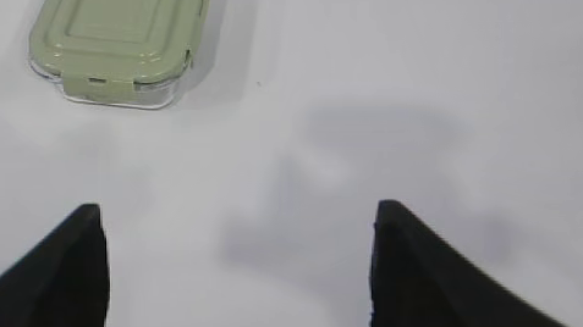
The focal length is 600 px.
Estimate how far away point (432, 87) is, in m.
0.434
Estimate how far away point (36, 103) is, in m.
0.421
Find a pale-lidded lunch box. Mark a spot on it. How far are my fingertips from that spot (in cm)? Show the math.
Where the fingertips would meet: at (236, 244), depth ≈ 12.1 cm
Pale-lidded lunch box: at (115, 35), depth ≈ 38.0 cm
Ahead = object depth - fingertip depth = 38.0 - 12.1 = 25.9 cm
Right of the fingertips ≈ -7.9 cm
Down from the fingertips ≈ -7.8 cm
Distance = √(ahead² + right² + down²) = √(25.9² + (-7.9)² + (-7.8)²) = 28.2 cm
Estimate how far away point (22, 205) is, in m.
0.375
